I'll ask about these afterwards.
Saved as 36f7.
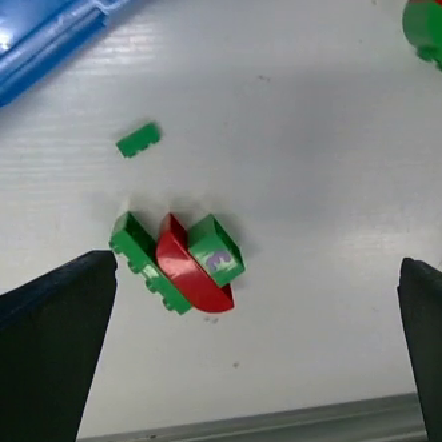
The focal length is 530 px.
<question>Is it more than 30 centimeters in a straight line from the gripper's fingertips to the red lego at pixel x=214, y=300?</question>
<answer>No</answer>
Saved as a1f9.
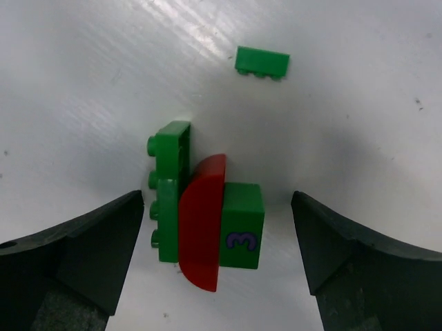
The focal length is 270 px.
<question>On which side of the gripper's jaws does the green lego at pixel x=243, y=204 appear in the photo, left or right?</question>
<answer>right</answer>
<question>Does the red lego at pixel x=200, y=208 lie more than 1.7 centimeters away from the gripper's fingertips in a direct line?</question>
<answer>Yes</answer>
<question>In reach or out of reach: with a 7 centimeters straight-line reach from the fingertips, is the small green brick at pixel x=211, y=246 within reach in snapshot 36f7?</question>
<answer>No</answer>
